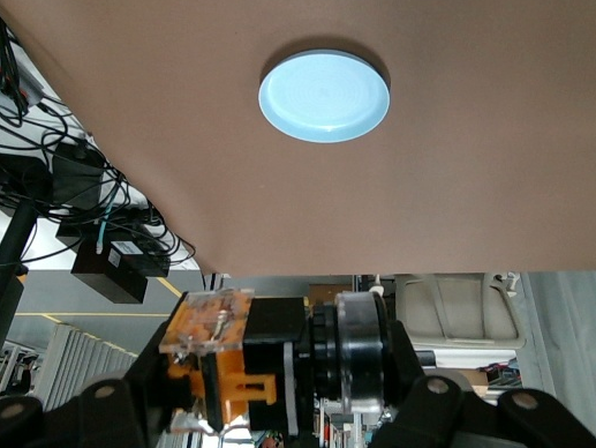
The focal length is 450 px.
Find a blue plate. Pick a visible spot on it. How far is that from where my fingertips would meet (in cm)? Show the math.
Where the fingertips would meet: at (282, 336), depth ≈ 16.4 cm
Blue plate: at (324, 96), depth ≈ 64.9 cm
Forward = object depth - fingertip depth = 64.9 - 16.4 = 48.5 cm
Right of the fingertips ≈ 3.0 cm
Down from the fingertips ≈ -17.2 cm
Total distance = √(forward² + right² + down²) = √(48.5² + 3.0² + (-17.2)²) = 51.5 cm
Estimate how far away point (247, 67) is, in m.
0.613
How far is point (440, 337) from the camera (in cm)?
167.2
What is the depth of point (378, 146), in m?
0.751
